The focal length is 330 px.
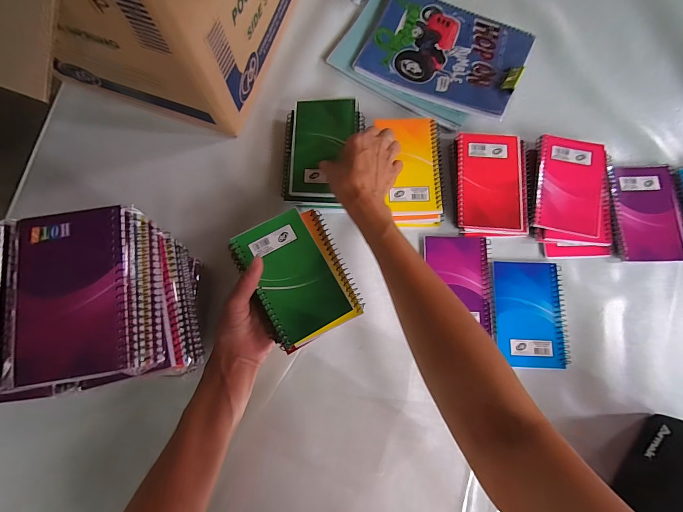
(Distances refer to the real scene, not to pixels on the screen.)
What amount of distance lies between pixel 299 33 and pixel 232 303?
1.408 ft

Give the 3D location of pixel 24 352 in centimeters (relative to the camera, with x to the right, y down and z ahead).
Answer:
(-23.8, 7.2, 24.9)

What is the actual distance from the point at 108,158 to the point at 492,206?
1.788ft

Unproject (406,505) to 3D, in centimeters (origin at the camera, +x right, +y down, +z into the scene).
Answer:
(7.5, 28.9, 38.3)

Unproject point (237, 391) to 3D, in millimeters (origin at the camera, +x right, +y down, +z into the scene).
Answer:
(-104, 136, 333)

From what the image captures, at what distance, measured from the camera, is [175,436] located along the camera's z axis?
0.314m

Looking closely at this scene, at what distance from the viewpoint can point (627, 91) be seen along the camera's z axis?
487mm

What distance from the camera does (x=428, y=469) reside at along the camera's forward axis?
389mm

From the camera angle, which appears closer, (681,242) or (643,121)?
(681,242)

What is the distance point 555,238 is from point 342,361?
0.314m

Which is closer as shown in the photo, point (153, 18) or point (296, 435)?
point (153, 18)

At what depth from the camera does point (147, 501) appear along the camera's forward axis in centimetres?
28.7

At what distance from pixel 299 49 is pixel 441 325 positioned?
458 mm

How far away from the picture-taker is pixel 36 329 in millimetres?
252

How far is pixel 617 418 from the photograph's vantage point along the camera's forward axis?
1.254 feet

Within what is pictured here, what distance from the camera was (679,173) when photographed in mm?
447

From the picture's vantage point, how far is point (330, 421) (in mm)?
392

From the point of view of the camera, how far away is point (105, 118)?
0.480 metres

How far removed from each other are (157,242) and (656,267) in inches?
23.20

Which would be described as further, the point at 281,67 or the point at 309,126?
the point at 281,67

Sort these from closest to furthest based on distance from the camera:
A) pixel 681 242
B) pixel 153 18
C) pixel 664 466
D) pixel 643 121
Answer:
pixel 153 18, pixel 664 466, pixel 681 242, pixel 643 121

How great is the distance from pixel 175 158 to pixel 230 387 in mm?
346

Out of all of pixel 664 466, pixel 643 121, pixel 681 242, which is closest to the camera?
pixel 664 466
